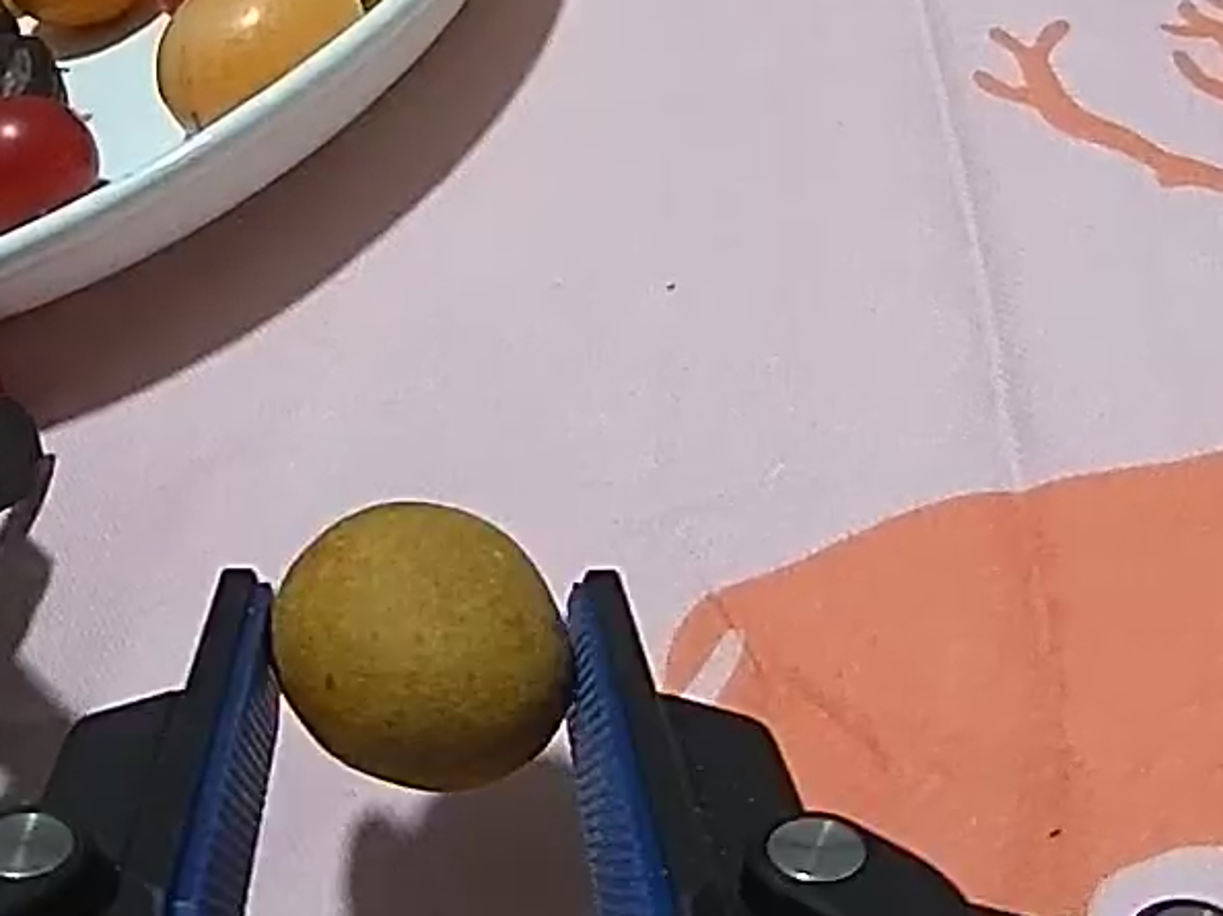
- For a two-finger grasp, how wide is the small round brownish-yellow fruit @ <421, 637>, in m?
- 0.027 meters
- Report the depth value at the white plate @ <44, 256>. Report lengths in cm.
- 20.7 centimeters
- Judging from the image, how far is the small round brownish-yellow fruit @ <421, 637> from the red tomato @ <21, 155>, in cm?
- 16.0 centimeters
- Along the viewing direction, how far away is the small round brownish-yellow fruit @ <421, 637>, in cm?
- 11.0 centimeters
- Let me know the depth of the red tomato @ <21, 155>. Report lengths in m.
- 0.237 meters
